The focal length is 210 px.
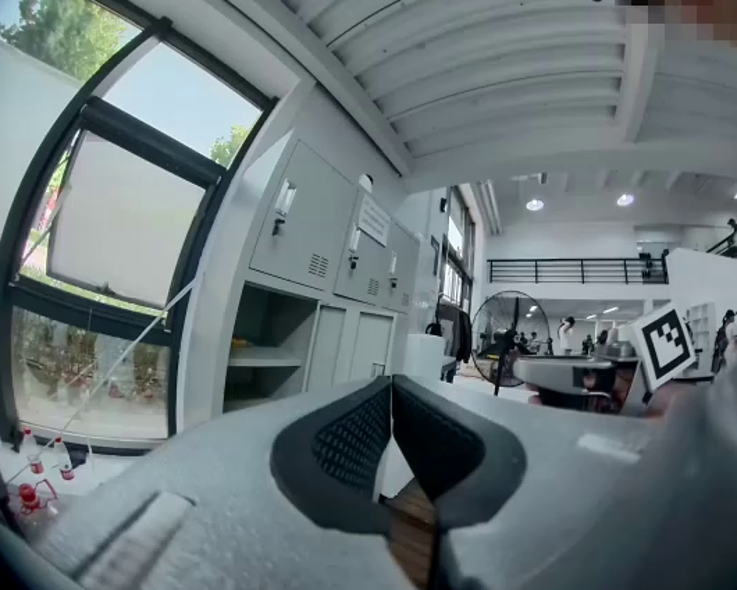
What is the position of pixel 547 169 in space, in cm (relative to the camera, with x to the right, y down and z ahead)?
(135.6, -95.3, 109.4)

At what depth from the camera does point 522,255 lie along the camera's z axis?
5127 mm

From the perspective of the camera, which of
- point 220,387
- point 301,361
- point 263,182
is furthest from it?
point 301,361

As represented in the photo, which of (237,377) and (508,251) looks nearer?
(237,377)

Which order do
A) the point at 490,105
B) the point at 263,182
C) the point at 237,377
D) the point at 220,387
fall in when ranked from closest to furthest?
the point at 220,387 < the point at 263,182 < the point at 237,377 < the point at 490,105

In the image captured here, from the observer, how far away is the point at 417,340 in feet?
3.919

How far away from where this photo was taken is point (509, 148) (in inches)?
46.66

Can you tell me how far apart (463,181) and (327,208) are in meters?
1.517

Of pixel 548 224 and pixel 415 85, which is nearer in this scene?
pixel 415 85

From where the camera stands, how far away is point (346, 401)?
84mm

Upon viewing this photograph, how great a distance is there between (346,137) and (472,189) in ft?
13.599

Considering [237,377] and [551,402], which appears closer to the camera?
[551,402]

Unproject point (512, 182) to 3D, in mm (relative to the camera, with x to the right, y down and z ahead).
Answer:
(3493, -2723, 3980)

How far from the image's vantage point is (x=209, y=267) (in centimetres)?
70.2

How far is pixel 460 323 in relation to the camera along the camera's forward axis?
2674 millimetres

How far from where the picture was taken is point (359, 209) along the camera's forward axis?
2.526 feet

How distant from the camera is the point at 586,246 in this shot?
3.930 m

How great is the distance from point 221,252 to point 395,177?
167.7cm

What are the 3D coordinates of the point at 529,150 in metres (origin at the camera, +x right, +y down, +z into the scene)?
(1.190, -1.075, 1.085)

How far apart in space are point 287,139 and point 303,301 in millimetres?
532

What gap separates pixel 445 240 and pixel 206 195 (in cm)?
298.2

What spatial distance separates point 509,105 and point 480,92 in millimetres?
255

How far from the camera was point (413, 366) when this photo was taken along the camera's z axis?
117.6cm
